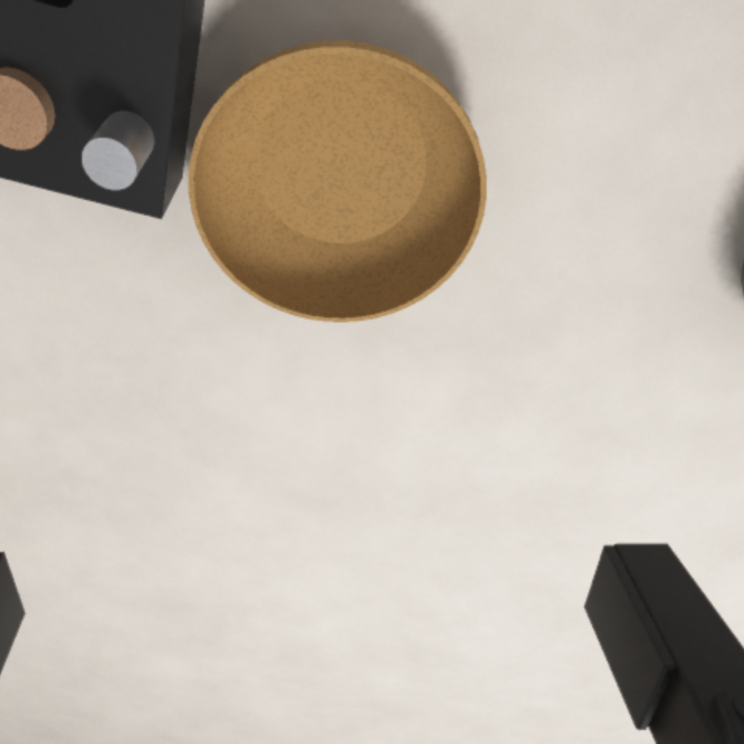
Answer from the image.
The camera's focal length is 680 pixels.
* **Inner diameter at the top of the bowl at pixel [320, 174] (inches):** 3.9 inches
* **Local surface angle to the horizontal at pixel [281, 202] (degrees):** 0°
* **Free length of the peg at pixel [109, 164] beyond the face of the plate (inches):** 0.8 inches
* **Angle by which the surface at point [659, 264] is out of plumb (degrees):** 90°
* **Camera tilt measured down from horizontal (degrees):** 48°
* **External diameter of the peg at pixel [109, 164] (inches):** 0.7 inches
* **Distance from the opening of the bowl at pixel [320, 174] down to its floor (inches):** 1.1 inches
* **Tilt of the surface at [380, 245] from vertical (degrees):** 55°
